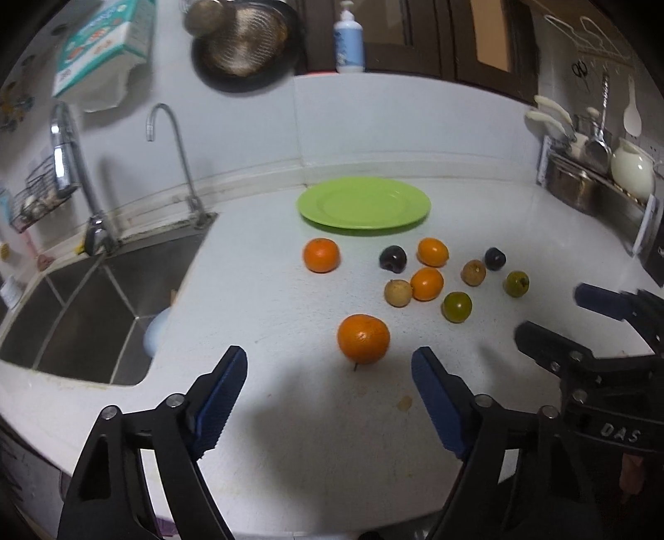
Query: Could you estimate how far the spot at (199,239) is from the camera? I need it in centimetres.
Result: Somewhere near 43.9cm.
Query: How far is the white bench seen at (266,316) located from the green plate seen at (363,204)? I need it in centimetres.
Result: approx 26.8cm
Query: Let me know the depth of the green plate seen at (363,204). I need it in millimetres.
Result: Approximately 416mm.
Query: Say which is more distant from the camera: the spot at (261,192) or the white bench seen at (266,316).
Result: Farther: the spot at (261,192)
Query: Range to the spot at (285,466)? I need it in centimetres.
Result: Somewhere near 13.3cm.
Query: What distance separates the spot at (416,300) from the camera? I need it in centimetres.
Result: Close to 24.0cm.
